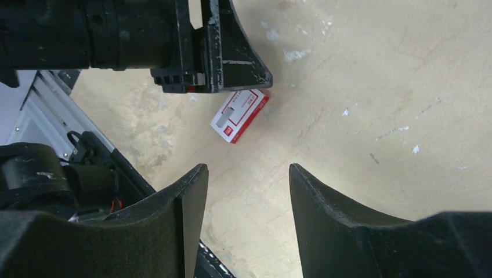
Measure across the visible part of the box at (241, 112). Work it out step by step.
True span ≈ 3.9 cm
Edge pixels: (225, 101), (251, 120)
Apparent span = √((251 − 225)² + (120 − 101)²) = 32 px
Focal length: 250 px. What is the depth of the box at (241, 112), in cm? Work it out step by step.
Depth = focal length × true span / apparent span = 250 × 3.9 / 32 = 30.5 cm
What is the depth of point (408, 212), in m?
0.229
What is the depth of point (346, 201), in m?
0.089
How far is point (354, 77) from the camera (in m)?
0.254
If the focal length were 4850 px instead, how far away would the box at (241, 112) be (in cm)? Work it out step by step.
Depth = focal length × true span / apparent span = 4850 × 3.9 / 32 = 591.1 cm
